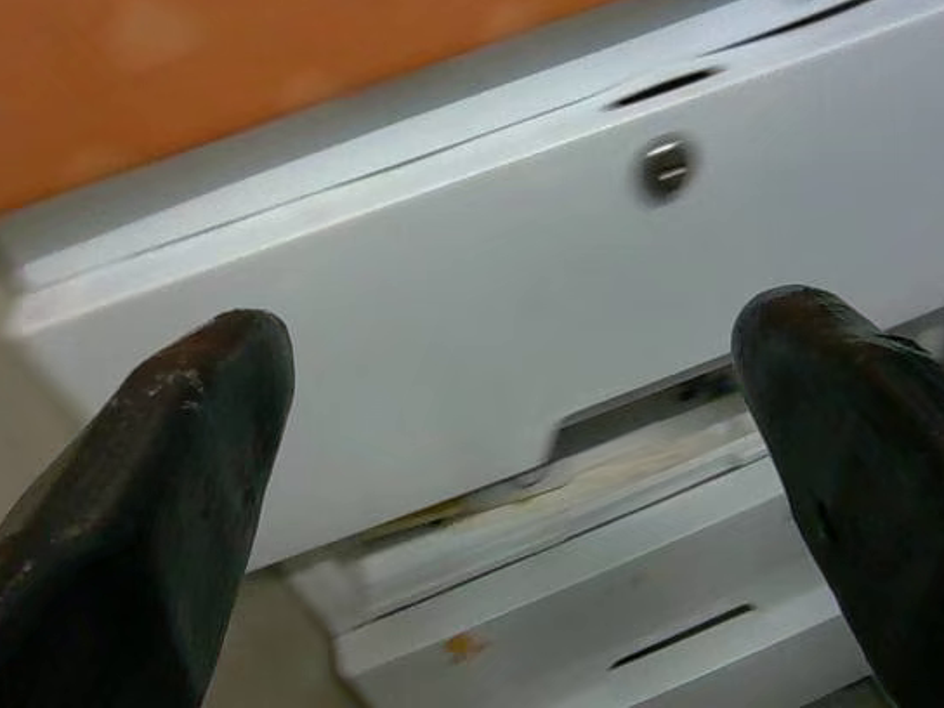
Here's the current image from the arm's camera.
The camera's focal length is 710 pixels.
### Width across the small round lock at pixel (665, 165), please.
19 mm

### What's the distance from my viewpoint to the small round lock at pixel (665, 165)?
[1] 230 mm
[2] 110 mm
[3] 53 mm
1

